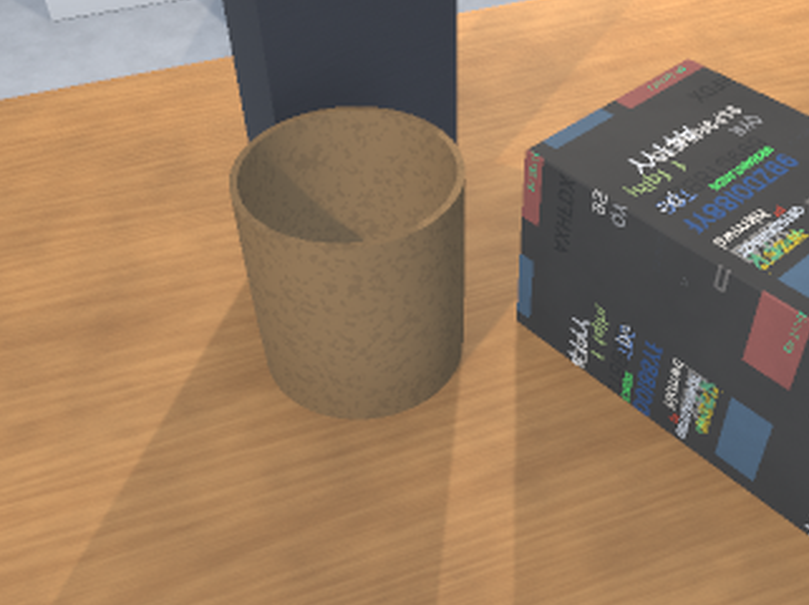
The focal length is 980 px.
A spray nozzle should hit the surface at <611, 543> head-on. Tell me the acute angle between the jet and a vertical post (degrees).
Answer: 0 deg.
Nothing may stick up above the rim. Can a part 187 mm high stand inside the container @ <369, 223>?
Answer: No.
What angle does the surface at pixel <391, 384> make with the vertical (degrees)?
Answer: 1 deg.
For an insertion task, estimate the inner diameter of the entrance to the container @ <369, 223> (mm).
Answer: 93 mm.
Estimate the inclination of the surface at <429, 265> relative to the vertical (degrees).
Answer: 0 deg.
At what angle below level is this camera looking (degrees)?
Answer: 44 deg.
